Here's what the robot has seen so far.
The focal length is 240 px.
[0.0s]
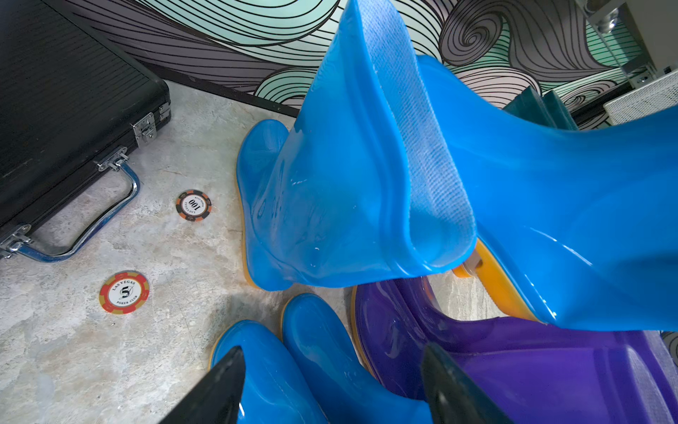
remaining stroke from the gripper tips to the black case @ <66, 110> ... 0.182 meters
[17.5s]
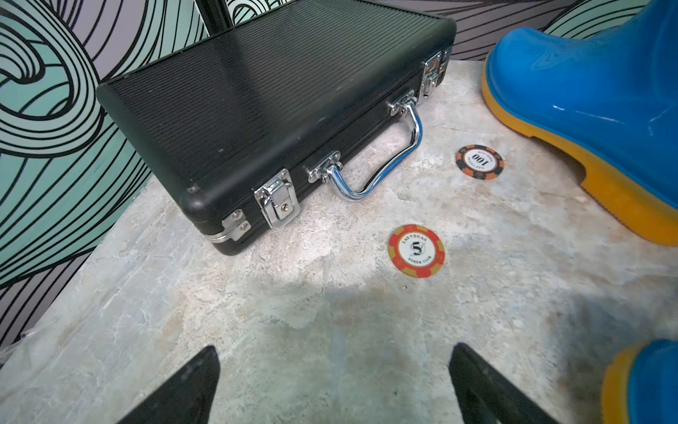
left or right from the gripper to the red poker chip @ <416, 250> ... right
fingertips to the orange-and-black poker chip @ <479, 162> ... 0.209 meters
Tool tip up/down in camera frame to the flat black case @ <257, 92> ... up
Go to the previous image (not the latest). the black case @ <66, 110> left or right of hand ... left
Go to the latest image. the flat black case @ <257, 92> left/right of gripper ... left
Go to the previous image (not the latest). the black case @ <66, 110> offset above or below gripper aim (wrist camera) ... 0.071 meters up
